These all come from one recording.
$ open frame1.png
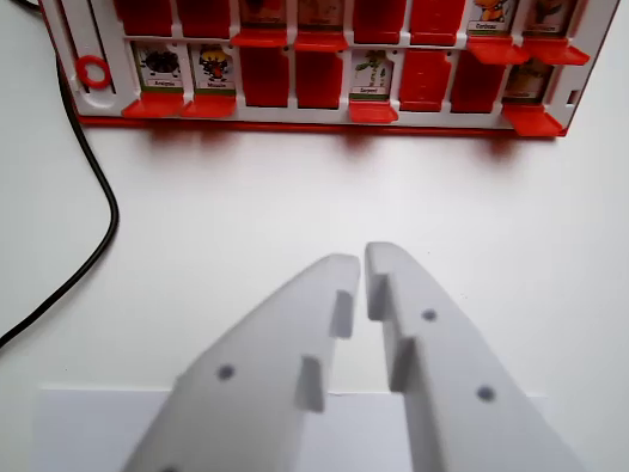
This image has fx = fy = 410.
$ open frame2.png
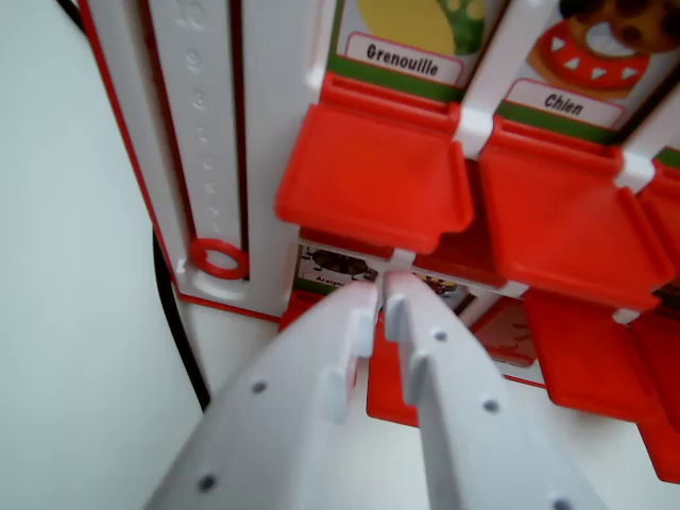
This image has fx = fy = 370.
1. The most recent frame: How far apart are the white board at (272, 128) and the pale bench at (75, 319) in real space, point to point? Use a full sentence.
The Euclidean distance from the white board at (272, 128) to the pale bench at (75, 319) measures 13.1 centimetres.
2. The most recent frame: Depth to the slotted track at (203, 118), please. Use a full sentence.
The depth of the slotted track at (203, 118) is 7.7 centimetres.
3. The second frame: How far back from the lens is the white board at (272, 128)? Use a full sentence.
From the lens, the white board at (272, 128) is about 7.3 centimetres away.
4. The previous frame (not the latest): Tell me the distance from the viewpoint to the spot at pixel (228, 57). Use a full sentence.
Looking through the camera, the spot at pixel (228, 57) is about 24.0 centimetres away.
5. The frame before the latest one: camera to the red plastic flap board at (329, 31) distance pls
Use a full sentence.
The depth of the red plastic flap board at (329, 31) is 22.7 centimetres.
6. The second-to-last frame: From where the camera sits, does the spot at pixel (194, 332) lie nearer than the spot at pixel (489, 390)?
no
